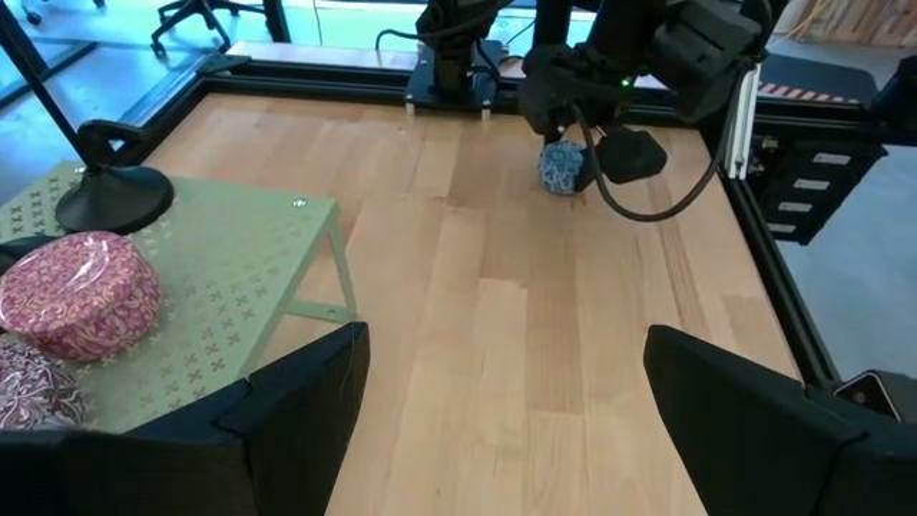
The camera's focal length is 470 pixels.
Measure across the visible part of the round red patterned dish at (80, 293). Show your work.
True size ≈ 6.5 cm
Endpoints: (80, 234), (80, 360)
Size in the image = 360 - 234 = 126 px
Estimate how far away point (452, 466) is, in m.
0.338
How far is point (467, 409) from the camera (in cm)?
36.9
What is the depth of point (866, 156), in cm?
64.0
